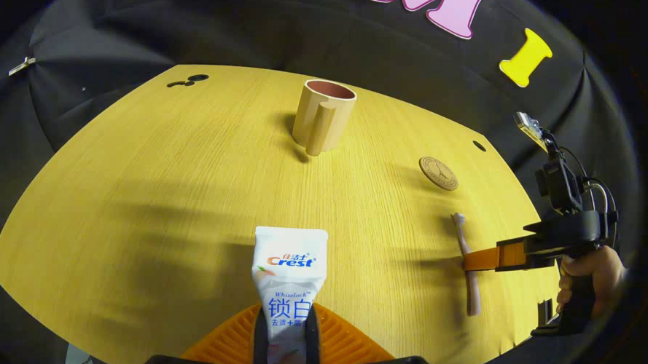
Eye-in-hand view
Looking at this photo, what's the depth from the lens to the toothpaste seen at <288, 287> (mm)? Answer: approx. 113mm
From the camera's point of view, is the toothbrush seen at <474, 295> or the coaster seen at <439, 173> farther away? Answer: the coaster
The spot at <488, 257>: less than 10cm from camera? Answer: no
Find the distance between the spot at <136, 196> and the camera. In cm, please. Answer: approx. 18.4cm
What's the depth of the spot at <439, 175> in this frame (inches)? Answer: approx. 15.2in
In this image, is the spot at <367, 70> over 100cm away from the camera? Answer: no
